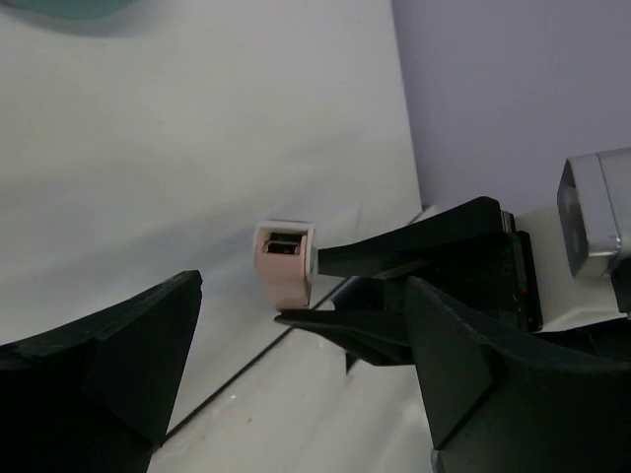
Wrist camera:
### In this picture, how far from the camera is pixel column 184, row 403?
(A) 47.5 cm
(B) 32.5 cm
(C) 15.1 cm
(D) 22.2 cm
(B)

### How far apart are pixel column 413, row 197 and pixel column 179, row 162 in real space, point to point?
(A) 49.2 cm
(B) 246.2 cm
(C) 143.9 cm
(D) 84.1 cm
(A)

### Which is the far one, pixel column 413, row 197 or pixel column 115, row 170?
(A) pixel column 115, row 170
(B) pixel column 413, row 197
(B)

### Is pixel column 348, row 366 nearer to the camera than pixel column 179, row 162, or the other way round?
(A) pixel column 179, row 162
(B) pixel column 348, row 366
(A)

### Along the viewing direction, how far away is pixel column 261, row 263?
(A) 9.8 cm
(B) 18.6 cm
(B)

